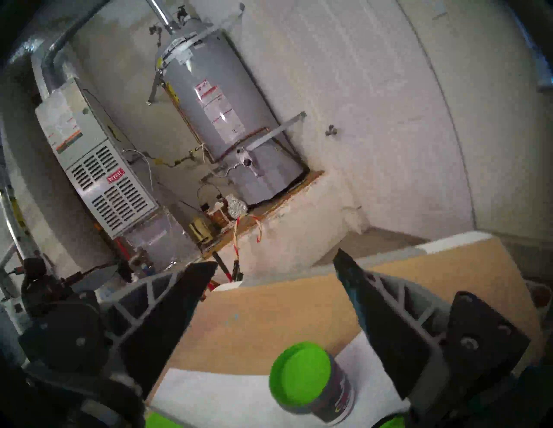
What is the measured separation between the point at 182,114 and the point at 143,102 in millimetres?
538

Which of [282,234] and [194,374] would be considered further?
[282,234]

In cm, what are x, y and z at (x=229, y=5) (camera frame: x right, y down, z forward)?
(-32.4, -148.5, 129.0)

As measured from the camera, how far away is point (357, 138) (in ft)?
4.080

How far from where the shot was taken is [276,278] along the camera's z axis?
46.9cm

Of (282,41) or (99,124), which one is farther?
(282,41)

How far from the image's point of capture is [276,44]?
1.250 metres

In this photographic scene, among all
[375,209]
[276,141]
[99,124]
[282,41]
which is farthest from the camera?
[276,141]

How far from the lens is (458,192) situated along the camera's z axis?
0.875 meters

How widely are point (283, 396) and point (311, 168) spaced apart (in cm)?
179.3

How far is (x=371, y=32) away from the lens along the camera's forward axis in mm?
761

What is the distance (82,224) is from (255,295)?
1.630 metres

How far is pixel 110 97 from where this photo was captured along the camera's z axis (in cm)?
164.5

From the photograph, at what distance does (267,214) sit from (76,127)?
1.344 meters

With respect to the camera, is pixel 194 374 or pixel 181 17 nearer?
pixel 194 374

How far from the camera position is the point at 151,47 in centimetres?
167.0

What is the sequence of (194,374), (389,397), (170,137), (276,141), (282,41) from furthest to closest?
(170,137) → (276,141) → (282,41) → (194,374) → (389,397)

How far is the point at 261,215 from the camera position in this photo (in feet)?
5.131

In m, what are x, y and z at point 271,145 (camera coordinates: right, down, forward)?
(-0.019, -0.480, 1.590)

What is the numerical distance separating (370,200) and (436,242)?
4.136 feet

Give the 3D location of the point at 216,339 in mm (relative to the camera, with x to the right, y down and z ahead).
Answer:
(-116, 265, 395)

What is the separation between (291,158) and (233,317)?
4.748 ft

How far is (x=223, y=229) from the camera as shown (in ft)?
5.538
